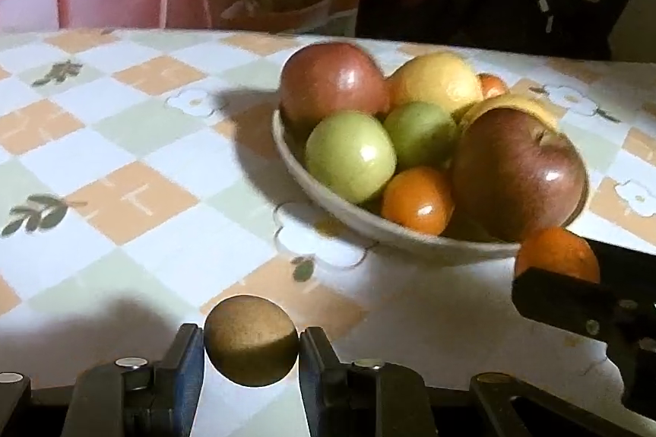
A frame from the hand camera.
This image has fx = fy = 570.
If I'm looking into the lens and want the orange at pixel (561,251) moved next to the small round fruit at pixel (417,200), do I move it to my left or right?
Right
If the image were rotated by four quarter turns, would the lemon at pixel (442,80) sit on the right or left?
Right
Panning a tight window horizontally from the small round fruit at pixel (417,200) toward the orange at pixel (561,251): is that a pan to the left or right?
Right
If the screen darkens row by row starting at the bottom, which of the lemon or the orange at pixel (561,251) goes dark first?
The orange
